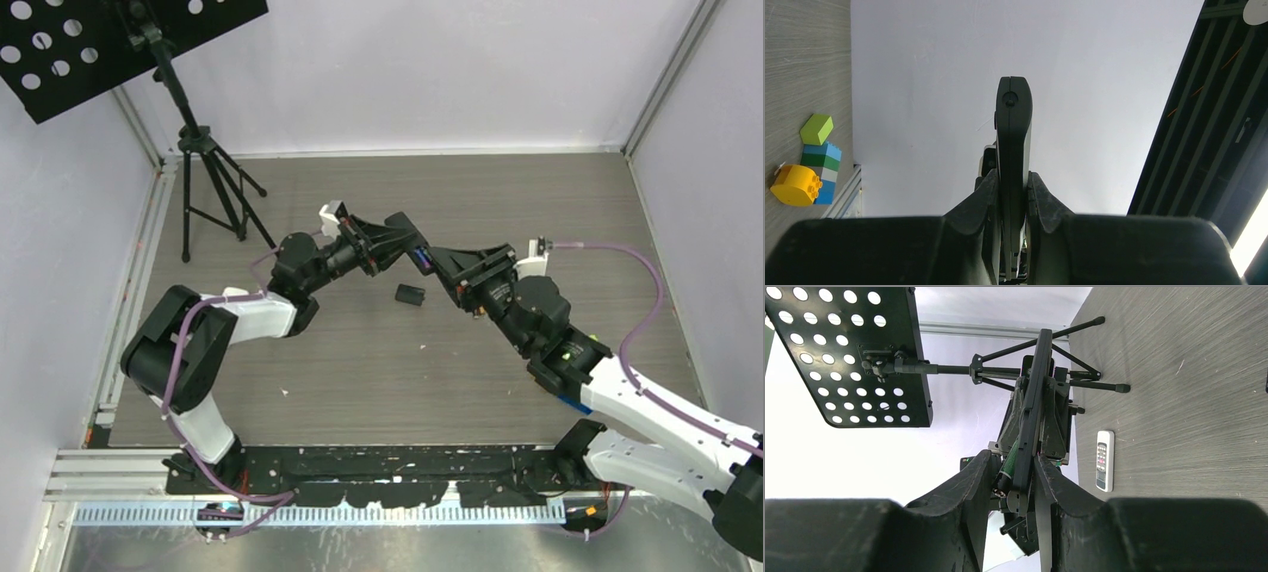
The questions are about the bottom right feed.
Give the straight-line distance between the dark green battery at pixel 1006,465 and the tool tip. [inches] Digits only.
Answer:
0.3
